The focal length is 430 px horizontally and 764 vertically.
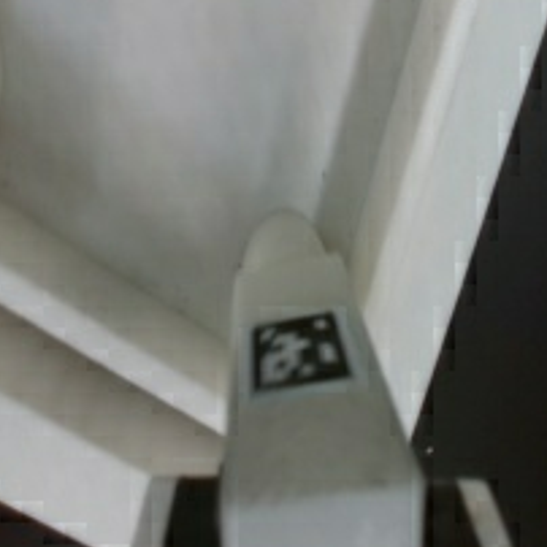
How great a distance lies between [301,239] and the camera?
0.139 meters

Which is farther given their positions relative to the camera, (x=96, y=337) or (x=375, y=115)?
(x=375, y=115)

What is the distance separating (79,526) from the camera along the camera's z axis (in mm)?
134

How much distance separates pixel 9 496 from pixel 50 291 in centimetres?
3.9

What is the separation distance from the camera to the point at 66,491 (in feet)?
0.431

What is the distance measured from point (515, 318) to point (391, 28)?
84mm

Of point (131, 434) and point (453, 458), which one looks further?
point (453, 458)

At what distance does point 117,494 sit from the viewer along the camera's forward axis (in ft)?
0.437

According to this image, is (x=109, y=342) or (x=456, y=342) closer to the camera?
(x=109, y=342)

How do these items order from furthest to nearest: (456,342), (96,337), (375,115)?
(456,342) → (375,115) → (96,337)

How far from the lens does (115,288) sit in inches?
5.47

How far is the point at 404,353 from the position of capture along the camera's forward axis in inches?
5.23

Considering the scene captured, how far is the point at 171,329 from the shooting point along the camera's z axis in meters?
0.140

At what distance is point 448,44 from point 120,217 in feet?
0.345

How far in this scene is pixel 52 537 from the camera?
0.168m

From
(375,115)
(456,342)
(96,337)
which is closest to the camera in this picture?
(96,337)

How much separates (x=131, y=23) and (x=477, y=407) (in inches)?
6.01

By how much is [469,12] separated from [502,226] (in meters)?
0.063

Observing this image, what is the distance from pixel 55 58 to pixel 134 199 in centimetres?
3.3

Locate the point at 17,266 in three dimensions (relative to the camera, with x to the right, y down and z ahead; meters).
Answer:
(-0.071, -0.001, 0.121)

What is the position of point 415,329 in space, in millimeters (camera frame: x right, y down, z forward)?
(44, 10, 132)

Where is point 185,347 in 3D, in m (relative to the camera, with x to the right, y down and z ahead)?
(-0.028, 0.013, 0.137)

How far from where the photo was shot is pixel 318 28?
0.139 meters
